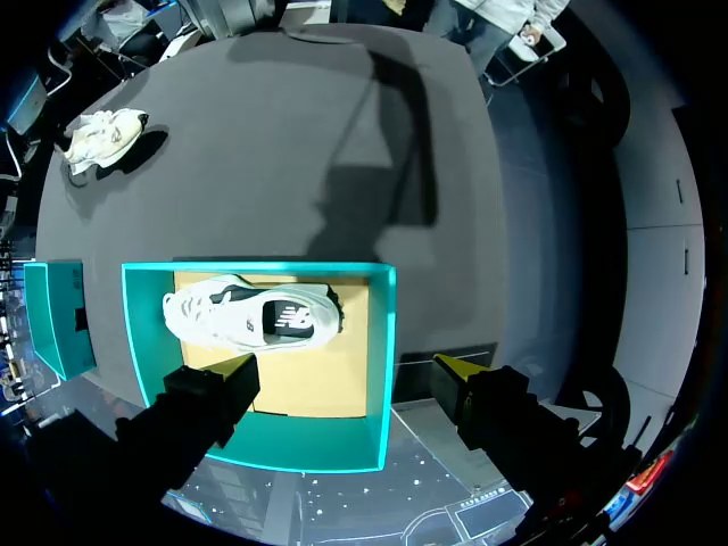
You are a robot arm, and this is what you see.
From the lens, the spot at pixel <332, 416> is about 0.388 m away.
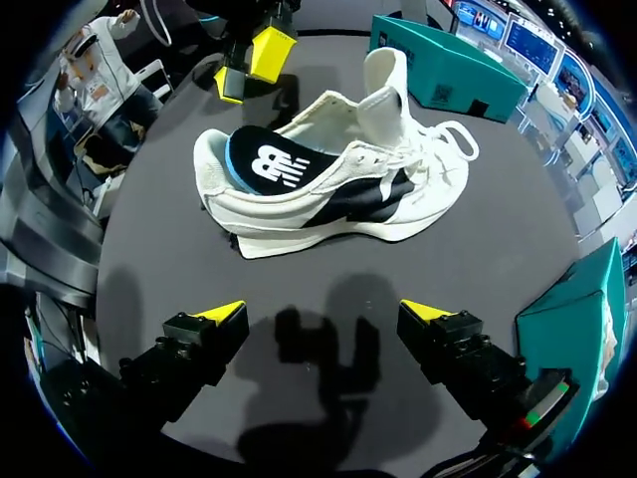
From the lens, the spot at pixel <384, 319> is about 0.185 m away.
